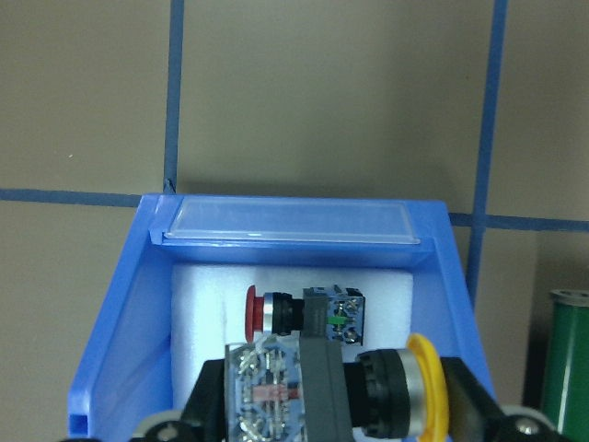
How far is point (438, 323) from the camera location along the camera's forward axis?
0.825 feet

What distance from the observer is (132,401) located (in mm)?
248

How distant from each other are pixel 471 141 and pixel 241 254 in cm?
21.6

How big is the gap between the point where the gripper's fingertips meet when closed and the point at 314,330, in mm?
98

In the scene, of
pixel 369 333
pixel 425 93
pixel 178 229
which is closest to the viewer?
pixel 178 229

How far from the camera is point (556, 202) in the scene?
0.359 metres

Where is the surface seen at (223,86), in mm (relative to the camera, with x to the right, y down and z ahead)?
(-62, -115, 358)

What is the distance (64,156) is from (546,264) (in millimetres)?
419

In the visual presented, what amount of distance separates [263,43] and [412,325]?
0.828 ft

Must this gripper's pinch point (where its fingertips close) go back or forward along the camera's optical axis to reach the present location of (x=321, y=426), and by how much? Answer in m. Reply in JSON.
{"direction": "back", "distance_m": 0.024}

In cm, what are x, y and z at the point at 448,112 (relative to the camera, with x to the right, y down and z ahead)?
(12.7, -9.2, 35.7)

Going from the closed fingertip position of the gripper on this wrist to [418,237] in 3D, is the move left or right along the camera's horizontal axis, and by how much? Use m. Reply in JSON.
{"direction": "right", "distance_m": 0.066}

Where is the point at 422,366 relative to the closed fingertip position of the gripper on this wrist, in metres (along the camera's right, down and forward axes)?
(0.033, -0.006, -0.007)

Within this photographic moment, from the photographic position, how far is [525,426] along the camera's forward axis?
0.341ft

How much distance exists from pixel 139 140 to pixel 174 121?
0.034 metres

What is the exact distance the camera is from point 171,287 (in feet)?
1.005

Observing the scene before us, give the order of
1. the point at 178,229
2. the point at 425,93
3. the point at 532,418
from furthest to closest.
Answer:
the point at 425,93 → the point at 178,229 → the point at 532,418

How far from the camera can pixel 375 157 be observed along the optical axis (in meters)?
0.360

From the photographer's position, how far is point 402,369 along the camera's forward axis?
15.3 cm

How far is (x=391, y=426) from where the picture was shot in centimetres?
15.0

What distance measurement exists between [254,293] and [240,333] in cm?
5.1

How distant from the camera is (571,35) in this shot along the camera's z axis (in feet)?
1.154

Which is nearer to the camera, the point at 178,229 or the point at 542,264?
the point at 178,229

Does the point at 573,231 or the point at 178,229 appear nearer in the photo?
the point at 178,229

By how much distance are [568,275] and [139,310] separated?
34.1 cm

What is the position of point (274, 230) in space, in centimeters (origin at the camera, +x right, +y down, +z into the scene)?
(-1.5, 0.5, 28.0)

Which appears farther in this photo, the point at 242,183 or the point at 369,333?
the point at 242,183
